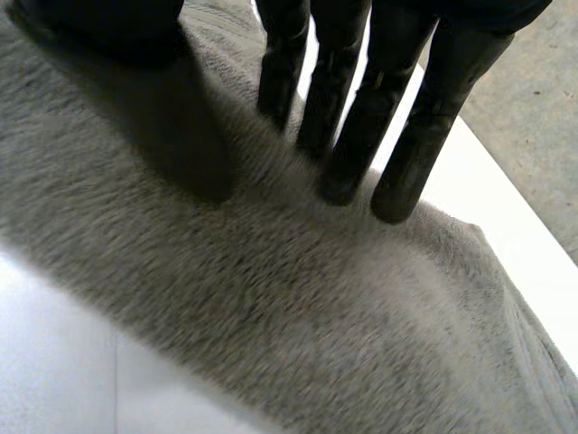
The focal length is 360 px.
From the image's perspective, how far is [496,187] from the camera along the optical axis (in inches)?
18.41

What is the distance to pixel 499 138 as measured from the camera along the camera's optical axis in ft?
1.816

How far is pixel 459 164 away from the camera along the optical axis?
1.425 ft

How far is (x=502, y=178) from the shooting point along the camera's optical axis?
51.3cm

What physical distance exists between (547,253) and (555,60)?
28.7 cm

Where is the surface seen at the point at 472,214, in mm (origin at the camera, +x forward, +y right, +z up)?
(358, 189, -1)

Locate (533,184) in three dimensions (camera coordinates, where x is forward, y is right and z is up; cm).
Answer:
(50.8, 35.7, 4.2)

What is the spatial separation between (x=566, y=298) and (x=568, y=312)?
0.080 feet

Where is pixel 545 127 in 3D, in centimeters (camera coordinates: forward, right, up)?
(50.3, 37.2, 12.3)

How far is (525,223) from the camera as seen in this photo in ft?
1.451

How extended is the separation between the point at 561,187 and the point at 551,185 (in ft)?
0.040

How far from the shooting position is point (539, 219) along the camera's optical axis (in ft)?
1.621

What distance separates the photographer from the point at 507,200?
1.508 feet

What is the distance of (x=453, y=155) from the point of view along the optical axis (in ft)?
1.455

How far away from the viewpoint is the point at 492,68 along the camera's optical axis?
1.892 feet

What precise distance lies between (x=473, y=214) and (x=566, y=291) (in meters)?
0.138
